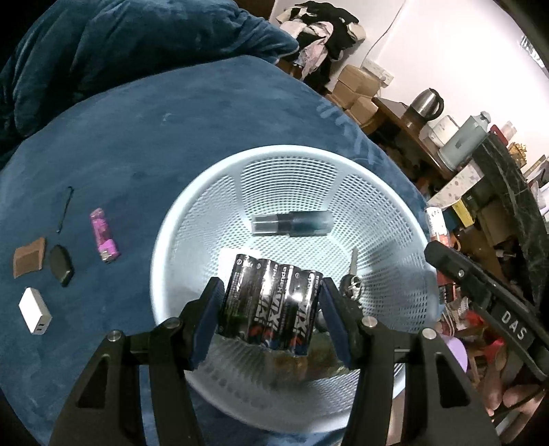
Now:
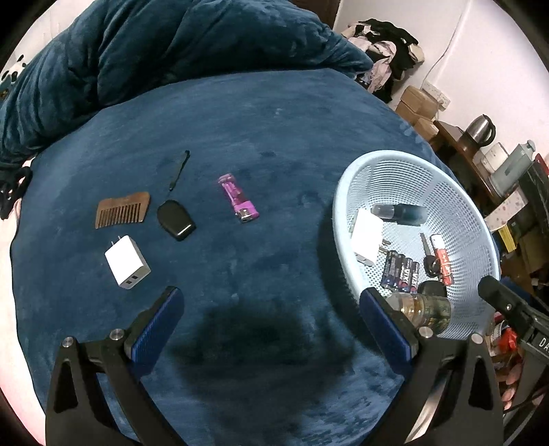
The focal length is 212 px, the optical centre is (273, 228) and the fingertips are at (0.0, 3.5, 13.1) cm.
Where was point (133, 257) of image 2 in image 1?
[35, 308]
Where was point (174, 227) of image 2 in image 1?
[60, 273]
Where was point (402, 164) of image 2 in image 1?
[288, 161]
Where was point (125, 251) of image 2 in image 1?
[30, 302]
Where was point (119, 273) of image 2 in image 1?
[30, 323]
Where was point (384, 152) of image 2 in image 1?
[256, 151]
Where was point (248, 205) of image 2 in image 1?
[110, 244]
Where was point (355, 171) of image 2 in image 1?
[197, 191]
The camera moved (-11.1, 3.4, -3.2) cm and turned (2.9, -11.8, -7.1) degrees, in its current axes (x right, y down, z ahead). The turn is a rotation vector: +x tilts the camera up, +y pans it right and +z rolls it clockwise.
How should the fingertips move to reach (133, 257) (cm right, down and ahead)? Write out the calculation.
Same point in image 1: (35, 308)
Lens distortion: too large to triangulate
Depth ≈ 19.4 cm
Right of the camera ≈ -15.4 cm
Down from the camera ≈ 3.2 cm
From the fingertips = (right, down, depth) - fingertips = (-15.4, 3.2, 19.4) - (0.0, 3.5, 13.1) = (-15.4, -0.3, 6.3) cm
Between the fingers? no
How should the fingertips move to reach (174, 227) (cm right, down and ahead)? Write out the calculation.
Same point in image 1: (60, 273)
Lens distortion: too large to triangulate
Depth ≈ 23.2 cm
Right of the camera ≈ -11.7 cm
Down from the camera ≈ -0.2 cm
From the fingertips = (right, down, depth) - fingertips = (-11.7, -0.2, 23.2) - (0.0, 3.5, 13.1) = (-11.7, -3.7, 10.1) cm
Between the fingers? no
